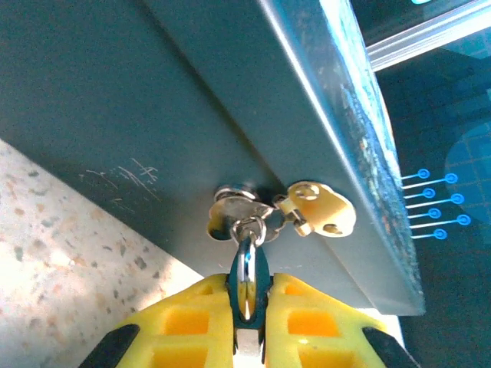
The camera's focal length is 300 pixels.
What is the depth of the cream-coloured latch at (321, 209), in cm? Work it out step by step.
Real size: about 1.8 cm
Opposite edges: (277, 208), (355, 210)
Size in the image = sqrt((355 - 277)^2 + (210 - 208)^2) = 78 px
Distance from the camera = focal length * real size / size in the image = 300 * 1.8 / 78 = 6.9 cm
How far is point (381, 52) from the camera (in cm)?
59.9
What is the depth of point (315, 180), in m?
0.062
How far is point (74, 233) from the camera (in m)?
0.083
